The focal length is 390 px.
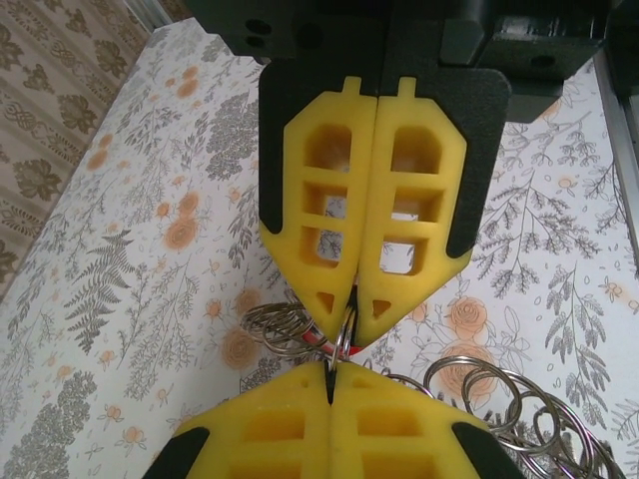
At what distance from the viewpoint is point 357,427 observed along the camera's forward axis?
0.064 m

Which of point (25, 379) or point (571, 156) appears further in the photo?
point (25, 379)

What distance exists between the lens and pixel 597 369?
252mm

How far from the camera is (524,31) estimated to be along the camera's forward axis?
9.3 centimetres

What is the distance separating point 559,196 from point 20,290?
641 mm

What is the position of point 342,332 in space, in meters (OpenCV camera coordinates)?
(0.005, 0.024, 0.099)

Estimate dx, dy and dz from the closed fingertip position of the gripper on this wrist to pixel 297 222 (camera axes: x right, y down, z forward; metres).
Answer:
(-0.008, -0.039, 0.001)

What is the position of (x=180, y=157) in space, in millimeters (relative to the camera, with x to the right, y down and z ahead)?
(-195, -114, 531)

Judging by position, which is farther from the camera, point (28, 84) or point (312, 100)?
point (28, 84)

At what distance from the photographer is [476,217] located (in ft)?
0.290

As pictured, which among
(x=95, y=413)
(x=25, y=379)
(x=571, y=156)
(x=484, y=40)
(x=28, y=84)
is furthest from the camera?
(x=28, y=84)

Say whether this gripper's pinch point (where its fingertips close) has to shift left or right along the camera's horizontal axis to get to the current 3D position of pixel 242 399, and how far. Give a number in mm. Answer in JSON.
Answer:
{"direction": "left", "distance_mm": 17}

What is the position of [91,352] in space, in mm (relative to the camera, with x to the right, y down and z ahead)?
(-251, 122, 418)

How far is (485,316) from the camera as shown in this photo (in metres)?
0.293

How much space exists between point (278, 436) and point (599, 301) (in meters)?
0.284

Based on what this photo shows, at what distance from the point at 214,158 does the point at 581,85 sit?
411mm

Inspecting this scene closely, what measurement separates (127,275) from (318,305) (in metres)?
0.424

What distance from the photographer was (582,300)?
27.5cm

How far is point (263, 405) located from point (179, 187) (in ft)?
1.555

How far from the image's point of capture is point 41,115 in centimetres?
61.1

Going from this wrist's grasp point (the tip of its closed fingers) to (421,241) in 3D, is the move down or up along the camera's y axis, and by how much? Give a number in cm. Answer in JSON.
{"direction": "up", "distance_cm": 3.4}

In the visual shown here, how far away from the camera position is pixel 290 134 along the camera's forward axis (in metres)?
0.090

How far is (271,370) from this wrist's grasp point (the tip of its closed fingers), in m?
0.257

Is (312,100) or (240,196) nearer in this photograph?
(312,100)

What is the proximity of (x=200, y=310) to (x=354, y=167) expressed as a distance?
0.343 metres

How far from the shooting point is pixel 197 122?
558 mm

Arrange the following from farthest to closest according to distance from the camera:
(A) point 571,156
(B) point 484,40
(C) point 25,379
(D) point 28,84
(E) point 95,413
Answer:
(D) point 28,84 > (C) point 25,379 > (E) point 95,413 > (A) point 571,156 > (B) point 484,40
